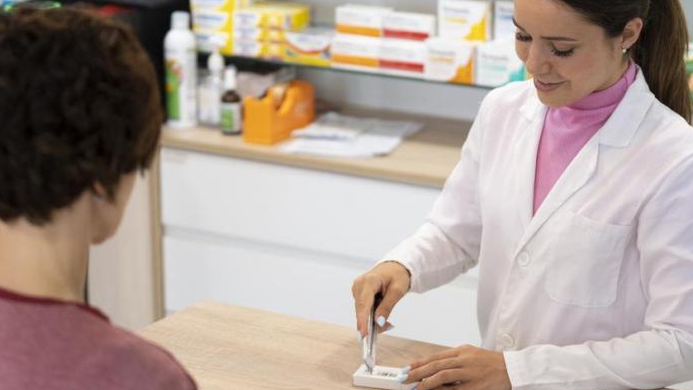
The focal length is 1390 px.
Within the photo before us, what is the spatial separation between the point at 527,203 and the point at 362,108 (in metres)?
1.94

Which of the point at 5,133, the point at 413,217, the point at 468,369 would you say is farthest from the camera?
the point at 413,217

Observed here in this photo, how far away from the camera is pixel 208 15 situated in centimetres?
397

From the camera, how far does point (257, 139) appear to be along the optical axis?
3.89 meters

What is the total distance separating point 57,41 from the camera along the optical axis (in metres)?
1.25

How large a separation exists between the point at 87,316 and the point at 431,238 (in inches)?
48.7

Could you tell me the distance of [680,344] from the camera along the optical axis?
2121 mm

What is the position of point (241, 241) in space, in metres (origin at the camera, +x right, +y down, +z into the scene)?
(-0.30, 0.13, 4.00)

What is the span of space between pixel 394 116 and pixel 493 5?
58 cm

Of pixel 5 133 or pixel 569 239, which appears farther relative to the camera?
pixel 569 239

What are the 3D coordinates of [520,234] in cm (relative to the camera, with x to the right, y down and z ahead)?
(29, 7, 232)

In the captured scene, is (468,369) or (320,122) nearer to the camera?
(468,369)

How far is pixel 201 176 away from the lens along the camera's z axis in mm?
3957

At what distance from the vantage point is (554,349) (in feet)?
7.02

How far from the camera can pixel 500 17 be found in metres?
3.67

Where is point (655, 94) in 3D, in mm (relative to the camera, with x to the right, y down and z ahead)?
(515, -167, 2313)

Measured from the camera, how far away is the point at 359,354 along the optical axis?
2.28 metres

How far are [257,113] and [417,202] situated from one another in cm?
54

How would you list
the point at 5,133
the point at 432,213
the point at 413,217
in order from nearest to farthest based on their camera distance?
1. the point at 5,133
2. the point at 432,213
3. the point at 413,217

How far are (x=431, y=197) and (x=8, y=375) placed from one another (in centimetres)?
243

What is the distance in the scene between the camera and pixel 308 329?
7.86 feet

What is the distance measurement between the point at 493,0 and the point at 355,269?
823mm

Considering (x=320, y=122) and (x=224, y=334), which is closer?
(x=224, y=334)
